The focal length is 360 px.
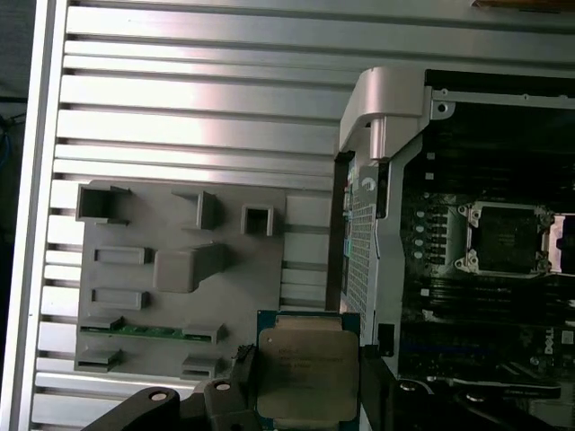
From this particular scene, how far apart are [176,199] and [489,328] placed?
0.352m

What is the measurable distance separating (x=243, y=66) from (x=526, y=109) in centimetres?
28.3

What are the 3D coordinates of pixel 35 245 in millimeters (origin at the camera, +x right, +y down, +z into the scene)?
(-282, 30, 397)

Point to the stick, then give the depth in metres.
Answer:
(147, 329), 0.372 metres

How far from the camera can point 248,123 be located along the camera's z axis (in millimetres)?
394

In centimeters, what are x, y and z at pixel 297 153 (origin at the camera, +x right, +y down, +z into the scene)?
(1.3, -7.2, 39.2)

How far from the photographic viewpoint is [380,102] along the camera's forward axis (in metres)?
0.219

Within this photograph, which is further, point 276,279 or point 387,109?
point 276,279

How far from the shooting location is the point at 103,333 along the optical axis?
14.14 inches

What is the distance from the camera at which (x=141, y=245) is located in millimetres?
386

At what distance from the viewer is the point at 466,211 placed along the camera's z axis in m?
0.362

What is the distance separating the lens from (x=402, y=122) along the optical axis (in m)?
0.220

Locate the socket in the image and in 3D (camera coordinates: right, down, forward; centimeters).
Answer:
(503,238), at (22.2, 2.0, 36.0)

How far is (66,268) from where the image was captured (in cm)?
39.5

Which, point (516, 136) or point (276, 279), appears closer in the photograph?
point (516, 136)

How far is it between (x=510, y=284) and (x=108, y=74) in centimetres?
49.1

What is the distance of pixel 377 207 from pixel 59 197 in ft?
1.169

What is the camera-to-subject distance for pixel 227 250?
38.4 cm
